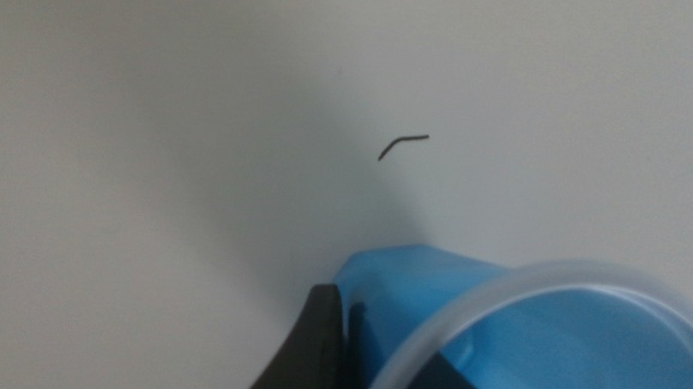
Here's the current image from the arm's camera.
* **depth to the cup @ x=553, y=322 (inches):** 6.0
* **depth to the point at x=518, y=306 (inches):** 6.0
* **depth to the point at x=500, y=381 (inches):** 6.0
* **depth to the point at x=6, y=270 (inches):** 5.7
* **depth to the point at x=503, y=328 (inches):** 6.0
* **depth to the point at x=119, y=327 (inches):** 5.8
